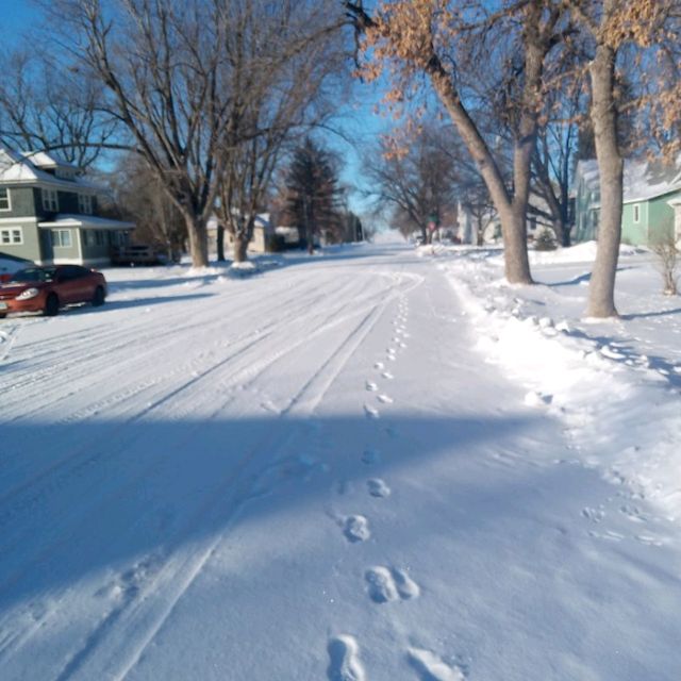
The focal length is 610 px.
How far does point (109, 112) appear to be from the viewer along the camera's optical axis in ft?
93.4

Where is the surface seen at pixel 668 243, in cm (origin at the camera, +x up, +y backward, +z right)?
(231, -1448, 777)

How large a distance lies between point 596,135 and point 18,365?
11146 millimetres

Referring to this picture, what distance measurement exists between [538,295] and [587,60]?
18.8 ft

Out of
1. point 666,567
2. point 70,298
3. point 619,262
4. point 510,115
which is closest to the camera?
point 666,567

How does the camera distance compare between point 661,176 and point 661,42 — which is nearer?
point 661,42

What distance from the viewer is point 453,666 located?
281 centimetres

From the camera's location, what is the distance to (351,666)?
2.83 metres

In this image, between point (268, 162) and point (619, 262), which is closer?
point (619, 262)

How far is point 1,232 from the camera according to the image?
140 feet

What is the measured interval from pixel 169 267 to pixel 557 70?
32314mm

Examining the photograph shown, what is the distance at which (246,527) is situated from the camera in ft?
13.5

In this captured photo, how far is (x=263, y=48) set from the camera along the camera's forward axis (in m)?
21.8

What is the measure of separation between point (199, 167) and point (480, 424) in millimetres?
29161

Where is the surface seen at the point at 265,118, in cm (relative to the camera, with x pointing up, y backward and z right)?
(1125, -3100, -380)

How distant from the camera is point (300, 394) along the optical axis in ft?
23.9

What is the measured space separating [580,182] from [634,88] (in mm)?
39561

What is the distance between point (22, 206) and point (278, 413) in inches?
1674

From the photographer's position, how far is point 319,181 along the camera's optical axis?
6725 cm

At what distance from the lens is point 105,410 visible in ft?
22.7

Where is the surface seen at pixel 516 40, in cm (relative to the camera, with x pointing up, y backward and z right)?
(724, -1477, 426)

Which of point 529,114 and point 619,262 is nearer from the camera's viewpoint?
point 529,114

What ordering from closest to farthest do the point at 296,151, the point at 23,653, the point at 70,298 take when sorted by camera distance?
the point at 23,653 < the point at 70,298 < the point at 296,151
